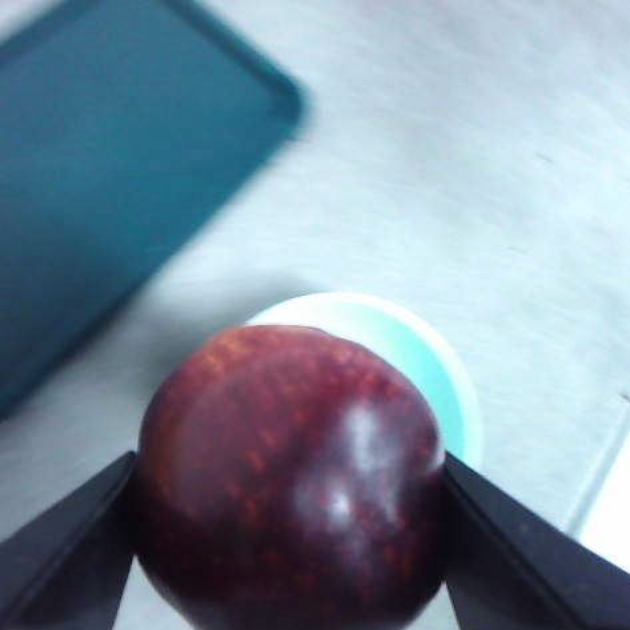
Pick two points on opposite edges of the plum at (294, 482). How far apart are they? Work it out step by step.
True size ≈ 5.2 cm
Edges: (136, 482), (440, 482)
Size in the image = 440 - 136 = 304 px
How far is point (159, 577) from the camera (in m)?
0.099
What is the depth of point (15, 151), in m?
0.328
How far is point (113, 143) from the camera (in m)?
0.341
